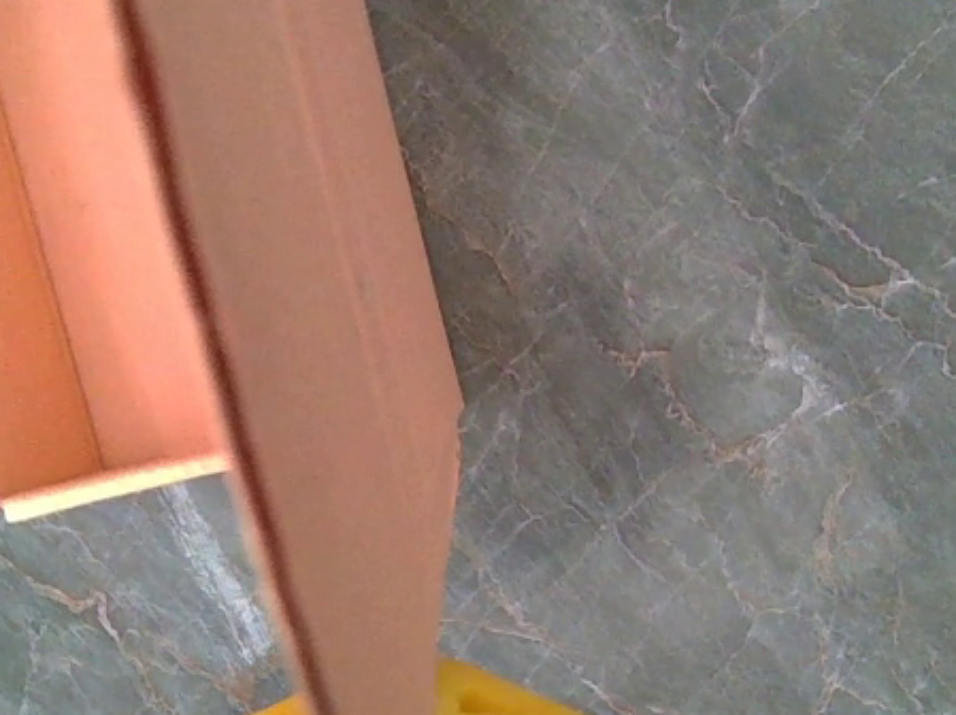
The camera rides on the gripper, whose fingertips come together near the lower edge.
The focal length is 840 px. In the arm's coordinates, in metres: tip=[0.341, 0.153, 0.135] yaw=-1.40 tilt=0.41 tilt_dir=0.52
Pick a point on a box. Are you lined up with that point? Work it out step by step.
Box: pixel (118, 141)
Going straight down, the gripper lands at: (493, 500)
Gap right in the image ≈ -0.093 m
Gap up in the image ≈ 0.090 m
Image right, in the arm's axes = (cos(yaw), sin(yaw)) = (cos(-1.40), sin(-1.40)) = (0.170, -0.985)
Image up, in the arm's axes = (-sin(yaw), cos(yaw)) = (0.985, 0.170)
Move = gap right × image right + gap up × image up = -0.093 × (0.170, -0.985) + 0.090 × (0.985, 0.170) = (0.073, 0.107) m
New position = tip + move = (0.341, 0.153) + (0.073, 0.107) = (0.414, 0.260) m
Distance to move = √(0.073² + 0.107²) = 0.130 m
Lined up (within 0.02 m)? 0.130 ≥ 0.02, so no
